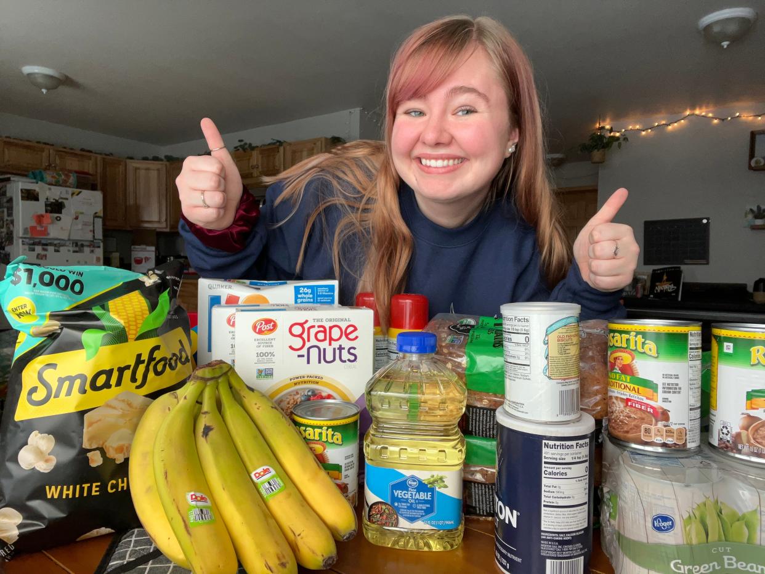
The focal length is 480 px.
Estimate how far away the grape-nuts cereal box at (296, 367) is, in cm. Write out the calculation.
Opposite edges: (234, 360), (373, 360)
Real size ≈ 19.9 cm
Size in the image = 373 − 234 = 139 px
Depth = focal length × real size / size in the image = 480 × 19.9 / 139 = 68.7 cm
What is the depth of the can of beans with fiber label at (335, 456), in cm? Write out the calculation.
Opposite edges: (353, 403), (353, 506)
Real size ≈ 12.8 cm
Size in the image = 506 − 403 = 103 px
Depth = focal length × real size / size in the image = 480 × 12.8 / 103 = 59.7 cm
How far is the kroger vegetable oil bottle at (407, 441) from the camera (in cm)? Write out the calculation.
Opposite edges: (417, 331), (412, 549)
Real size ≈ 26.2 cm
Size in the image = √((417 − 412)² + (549 − 331)²) = 218 px
Depth = focal length × real size / size in the image = 480 × 26.2 / 218 = 57.7 cm
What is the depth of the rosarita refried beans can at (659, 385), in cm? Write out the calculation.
Opposite edges: (654, 319), (654, 451)
Real size ≈ 13.9 cm
Size in the image = 451 − 319 = 132 px
Depth = focal length × real size / size in the image = 480 × 13.9 / 132 = 50.5 cm
